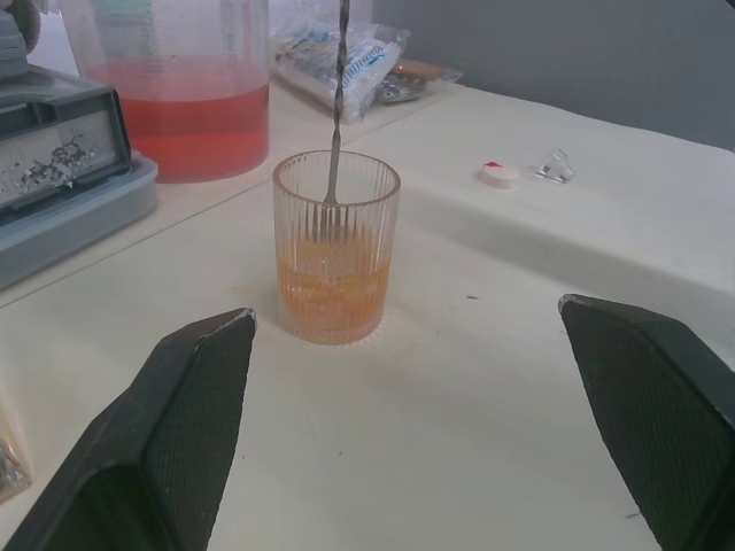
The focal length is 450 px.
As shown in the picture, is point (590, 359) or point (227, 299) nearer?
point (590, 359)

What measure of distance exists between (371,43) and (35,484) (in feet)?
1.827

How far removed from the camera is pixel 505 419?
231 millimetres

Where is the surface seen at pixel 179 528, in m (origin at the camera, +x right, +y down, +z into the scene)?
(-0.026, 0.036, 0.063)

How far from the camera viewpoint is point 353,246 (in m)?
0.233

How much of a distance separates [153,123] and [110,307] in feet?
0.574

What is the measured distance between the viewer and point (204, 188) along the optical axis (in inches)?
16.17

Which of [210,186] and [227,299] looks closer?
[227,299]

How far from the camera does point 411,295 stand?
0.311 metres

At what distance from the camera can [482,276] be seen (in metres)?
0.335

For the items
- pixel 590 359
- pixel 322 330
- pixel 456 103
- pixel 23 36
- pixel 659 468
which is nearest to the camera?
pixel 659 468

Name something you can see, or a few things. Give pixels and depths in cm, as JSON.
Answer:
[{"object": "small white-and-red cap", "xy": [500, 175], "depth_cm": 46.1}]

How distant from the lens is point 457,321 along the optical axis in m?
0.292

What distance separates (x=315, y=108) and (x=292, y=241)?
0.412 meters

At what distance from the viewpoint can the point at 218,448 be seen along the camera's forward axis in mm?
77

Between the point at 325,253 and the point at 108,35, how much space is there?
0.867 feet

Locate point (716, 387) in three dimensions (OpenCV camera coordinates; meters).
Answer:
(0.048, 0.016, 0.062)

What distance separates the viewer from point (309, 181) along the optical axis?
0.865ft
